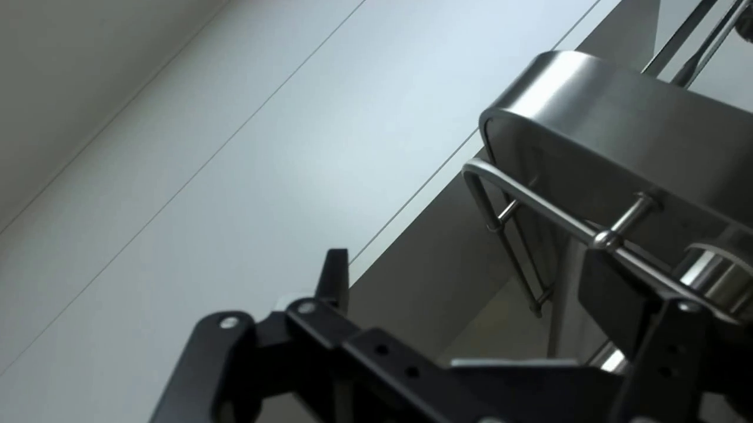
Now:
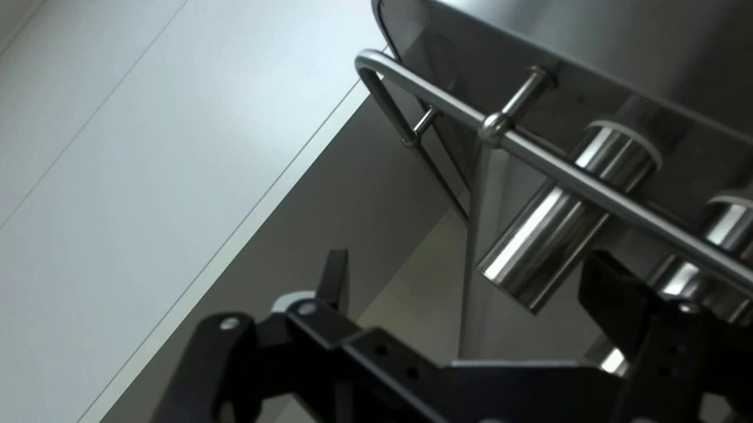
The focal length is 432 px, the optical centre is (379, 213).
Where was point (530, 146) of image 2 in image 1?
[638, 263]
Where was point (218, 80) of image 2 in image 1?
[310, 155]
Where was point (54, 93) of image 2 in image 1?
[161, 155]
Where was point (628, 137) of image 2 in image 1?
[731, 262]
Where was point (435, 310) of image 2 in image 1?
hidden
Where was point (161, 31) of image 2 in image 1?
[260, 107]
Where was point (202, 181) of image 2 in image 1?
[291, 246]
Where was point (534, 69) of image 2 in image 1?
[641, 195]
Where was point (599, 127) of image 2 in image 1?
[701, 249]
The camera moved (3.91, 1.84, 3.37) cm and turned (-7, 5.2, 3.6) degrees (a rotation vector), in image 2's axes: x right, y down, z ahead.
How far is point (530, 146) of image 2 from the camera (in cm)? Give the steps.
Same point in image 1: (638, 263)
Lens distortion: small
Corrected for the turn = (638, 263) rotated by (7, -5.2, -3.6) degrees = (587, 195)
Disparity in x = 587 - 530 = 57 px
Pixels from centre = 587 - 379 = 208 px
Depth = (focal length * move right - pixels from centre * move ahead) / disparity = (432 * 3.91 - 208 * 3.37) / 57 = (1689.12 - 700.96) / 57 = 988.16 / 57 = 17.3 cm
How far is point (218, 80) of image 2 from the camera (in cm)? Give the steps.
Same point in image 1: (310, 155)
Lens distortion: small
Corrected for the turn = (310, 155) rotated by (7, -5.2, -3.6) degrees = (261, 104)
Disparity in x = 261 - 218 = 43 px
Pixels from centre = 261 - 379 = -118 px
Depth = (focal length * move right - pixels from centre * move ahead) / disparity = (432 * 3.91 - (-118) * 3.37) / 43 = (1689.12 - (-397.66)) / 43 = 2086.78 / 43 = 48.5 cm
